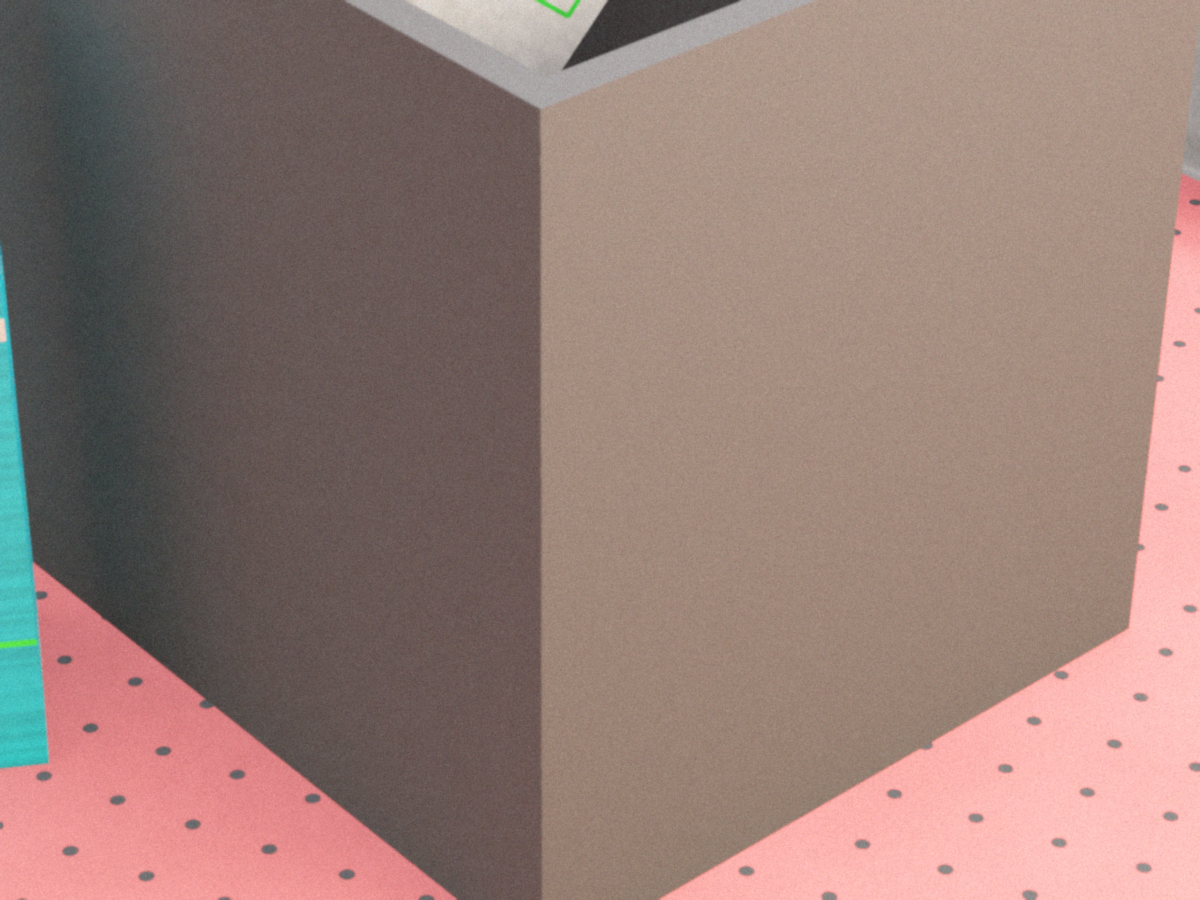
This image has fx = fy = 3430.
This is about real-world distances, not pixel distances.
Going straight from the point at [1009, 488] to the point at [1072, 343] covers 3.8 cm.
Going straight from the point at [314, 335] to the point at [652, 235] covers 9.6 cm.
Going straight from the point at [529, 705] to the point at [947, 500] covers 12.6 cm.
